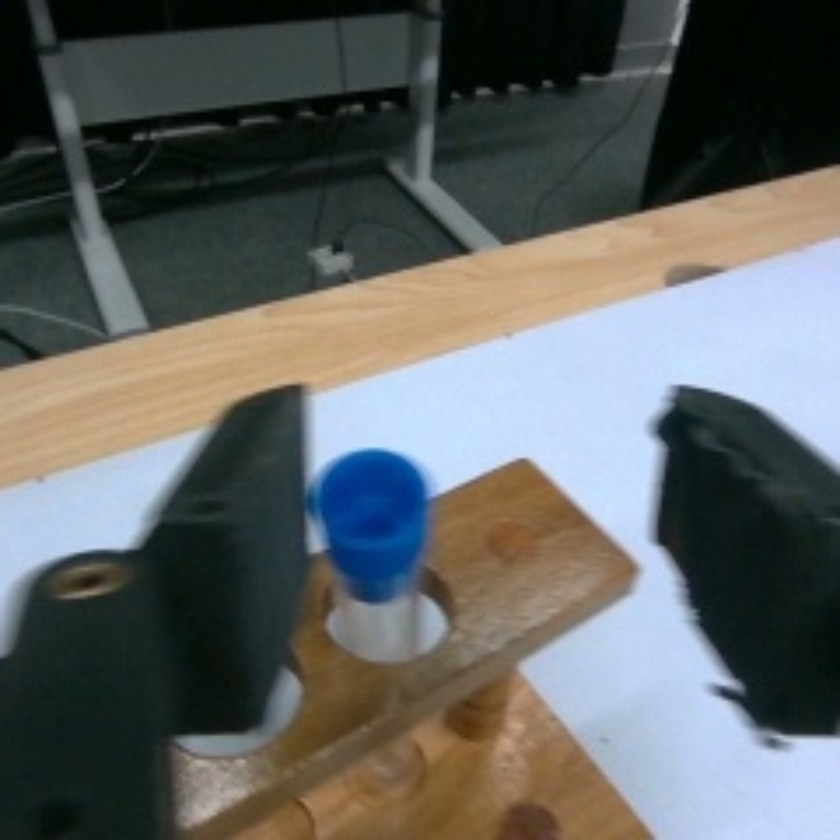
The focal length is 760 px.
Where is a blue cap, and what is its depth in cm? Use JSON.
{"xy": [369, 498], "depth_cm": 9.7}
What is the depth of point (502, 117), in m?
2.192
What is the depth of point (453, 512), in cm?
15.0
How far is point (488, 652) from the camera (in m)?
0.128
